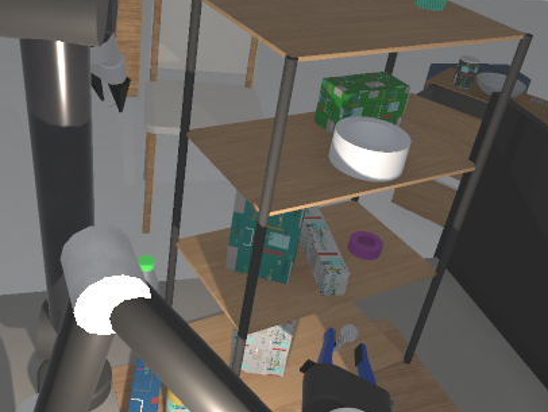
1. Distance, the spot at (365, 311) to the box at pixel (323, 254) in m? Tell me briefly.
Around 0.351 m, point to point.
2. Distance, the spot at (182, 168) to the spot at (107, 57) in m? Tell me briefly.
Around 0.261 m, point to point.
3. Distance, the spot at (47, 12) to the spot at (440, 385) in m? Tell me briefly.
Around 0.966 m, point to point.
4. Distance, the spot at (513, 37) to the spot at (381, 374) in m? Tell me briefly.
Around 0.634 m, point to point.
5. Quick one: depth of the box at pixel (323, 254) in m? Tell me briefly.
Depth: 1.063 m.
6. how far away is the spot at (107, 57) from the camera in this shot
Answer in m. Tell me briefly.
Maybe 1.109 m.
